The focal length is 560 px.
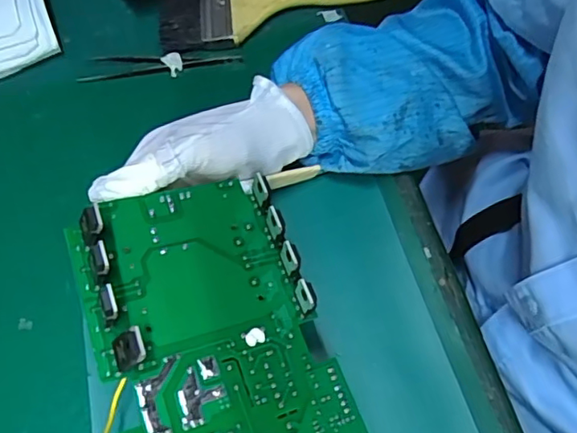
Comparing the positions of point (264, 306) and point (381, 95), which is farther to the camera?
point (381, 95)

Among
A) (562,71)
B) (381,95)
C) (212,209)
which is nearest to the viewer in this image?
(562,71)

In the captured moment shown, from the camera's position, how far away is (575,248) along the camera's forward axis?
30.3cm

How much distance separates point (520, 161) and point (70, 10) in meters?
0.403

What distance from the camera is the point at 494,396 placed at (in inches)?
13.51

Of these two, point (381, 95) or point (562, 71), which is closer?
point (562, 71)

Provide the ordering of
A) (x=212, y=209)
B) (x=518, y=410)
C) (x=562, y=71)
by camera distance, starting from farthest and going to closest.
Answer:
(x=518, y=410), (x=212, y=209), (x=562, y=71)

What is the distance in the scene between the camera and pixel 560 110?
28.7 cm

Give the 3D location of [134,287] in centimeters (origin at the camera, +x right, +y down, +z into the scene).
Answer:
(-7.9, 3.6, 28.7)

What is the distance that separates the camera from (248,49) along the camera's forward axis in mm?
460

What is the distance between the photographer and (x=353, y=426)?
0.937 feet

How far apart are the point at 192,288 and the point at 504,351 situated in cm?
24.1

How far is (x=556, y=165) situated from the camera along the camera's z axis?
0.302 m

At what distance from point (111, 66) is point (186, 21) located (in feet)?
0.237

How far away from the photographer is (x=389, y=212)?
391 mm

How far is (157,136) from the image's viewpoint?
1.113ft

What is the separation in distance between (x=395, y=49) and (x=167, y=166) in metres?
0.176

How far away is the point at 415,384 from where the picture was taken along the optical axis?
347 mm

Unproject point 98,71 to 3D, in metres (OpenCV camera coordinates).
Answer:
(-0.155, -0.119, 0.449)

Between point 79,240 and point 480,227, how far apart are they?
306 mm

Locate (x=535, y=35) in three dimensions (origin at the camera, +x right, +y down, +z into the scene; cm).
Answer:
(15.4, -11.3, 34.8)

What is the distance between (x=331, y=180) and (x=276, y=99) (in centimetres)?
8.0

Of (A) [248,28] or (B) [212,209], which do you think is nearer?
(B) [212,209]
